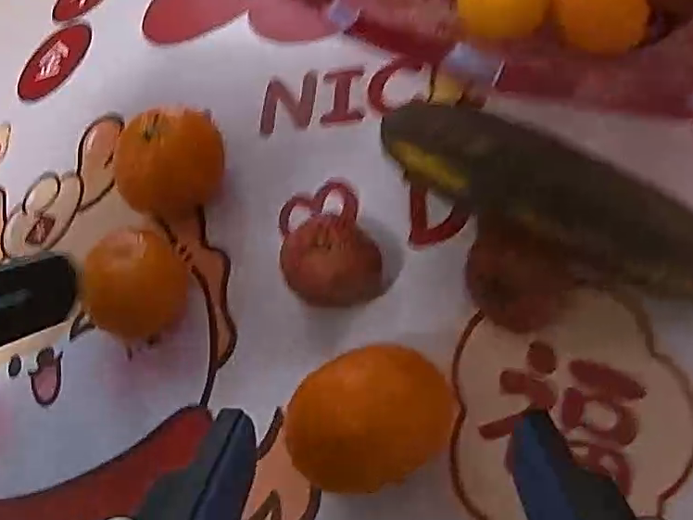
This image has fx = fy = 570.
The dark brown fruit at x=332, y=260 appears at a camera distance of 0.167 metres.
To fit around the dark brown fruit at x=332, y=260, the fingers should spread 0.031 metres.
